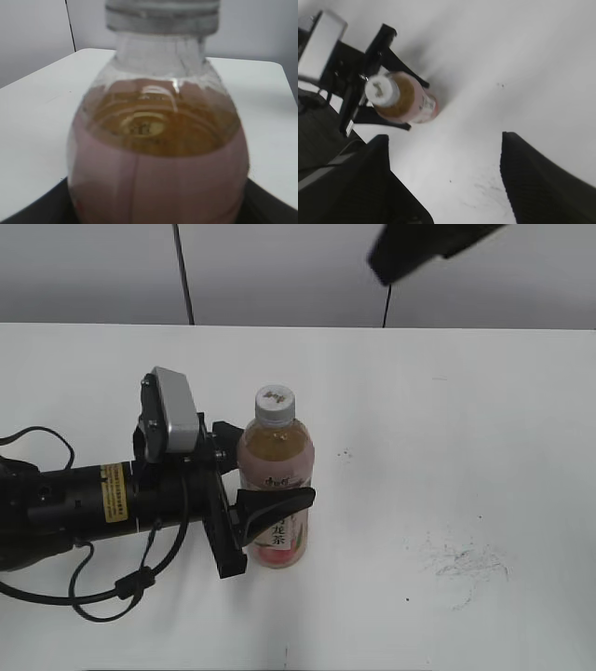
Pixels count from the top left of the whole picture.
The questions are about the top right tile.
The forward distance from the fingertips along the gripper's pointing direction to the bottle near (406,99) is 0.143 m.
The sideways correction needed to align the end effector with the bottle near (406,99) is 0.043 m left.
